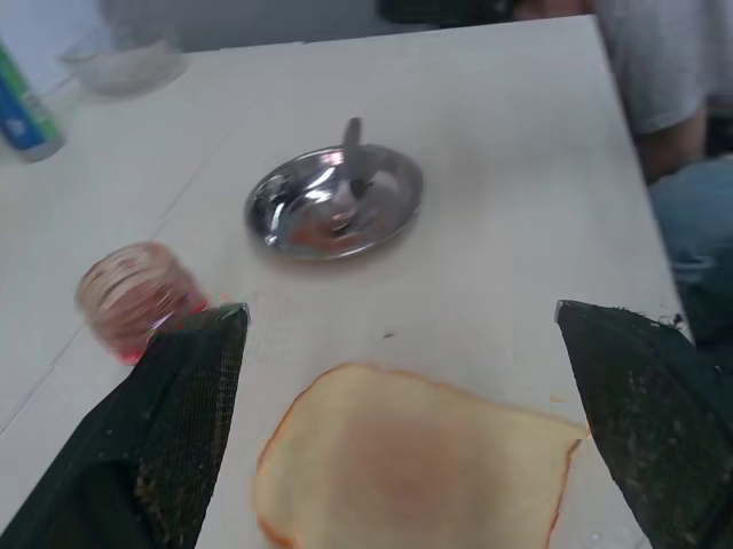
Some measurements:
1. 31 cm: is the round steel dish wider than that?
Nope
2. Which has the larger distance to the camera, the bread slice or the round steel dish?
The round steel dish
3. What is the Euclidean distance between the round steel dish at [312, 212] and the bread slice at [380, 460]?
21.8 cm
